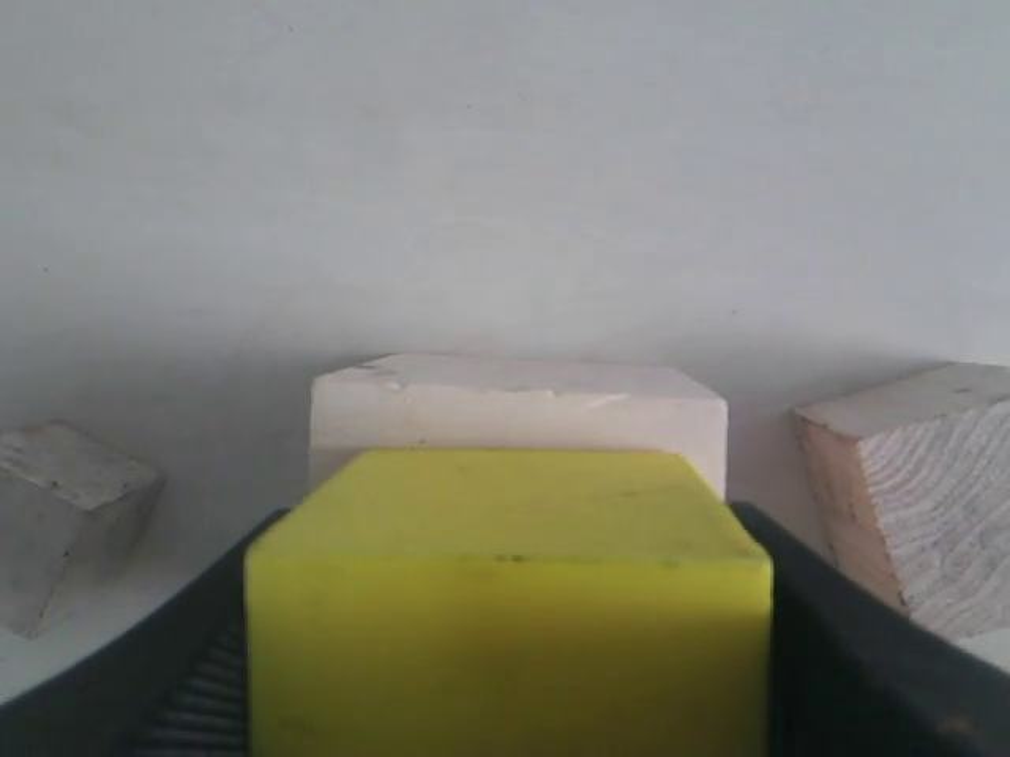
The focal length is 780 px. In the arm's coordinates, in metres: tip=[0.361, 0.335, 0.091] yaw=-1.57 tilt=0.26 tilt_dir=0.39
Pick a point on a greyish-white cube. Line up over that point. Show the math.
Greyish-white cube: at (74, 497)
Where the gripper would land: (512, 566)
Gap right in the picture ≈ -0.120 m
Gap up in the picture ≈ -0.019 m (measured parallel to the ground, though from here the point appears above the landing spot)
Picture right, in the arm's axes = (cos(yaw), sin(yaw)) = (cos(-1.57), sin(-1.57)) = (0.001, -1.000)
Picture up, in the arm's axes = (-sin(yaw), cos(yaw)) = (1.000, 0.001)
Move = gap right * picture right + gap up * picture up = -0.120 * (0.001, -1.000) + (-0.019) * (1.000, 0.001) = (-0.019, 0.120) m
Goal = tip + move = (0.361, 0.335) + (-0.019, 0.120) = (0.342, 0.455) m
Distance to move = sqrt((-0.019)^2 + 0.120^2) = 0.121 m
Lined up already (within 0.02 m)? 0.121 >= 0.02, so no
